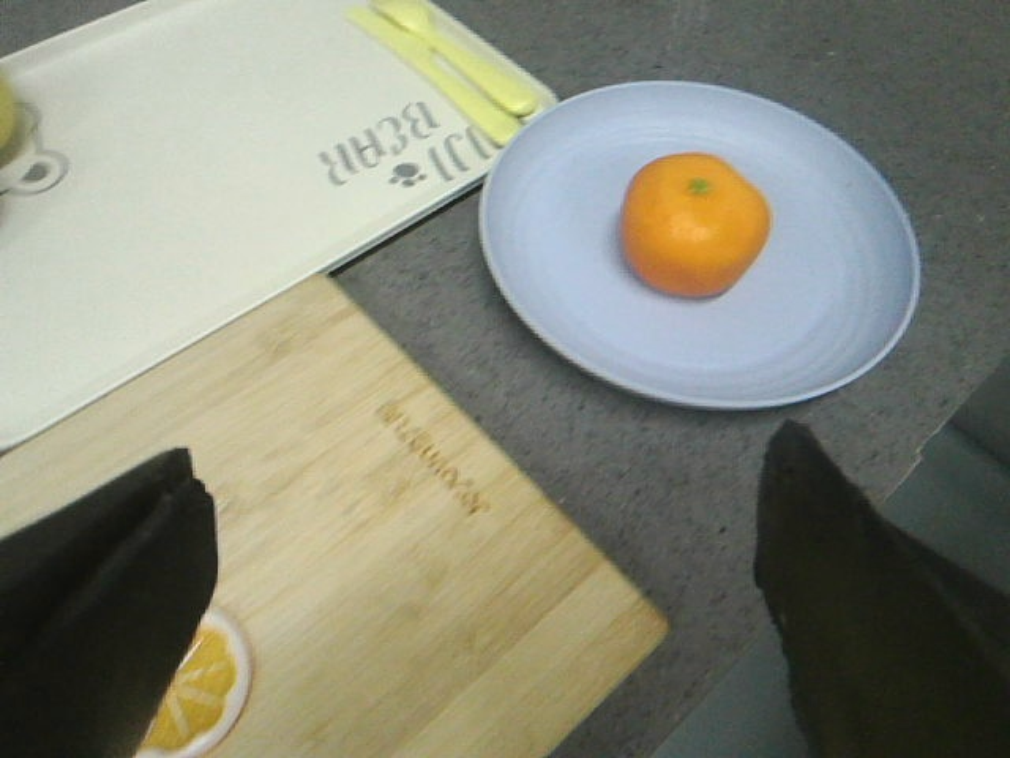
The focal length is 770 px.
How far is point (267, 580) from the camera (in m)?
0.312
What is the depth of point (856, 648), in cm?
8.1
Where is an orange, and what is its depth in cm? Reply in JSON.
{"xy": [696, 221], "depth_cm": 36.3}
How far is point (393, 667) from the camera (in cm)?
29.6
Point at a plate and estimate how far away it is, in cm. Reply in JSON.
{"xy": [822, 307], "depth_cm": 39.6}
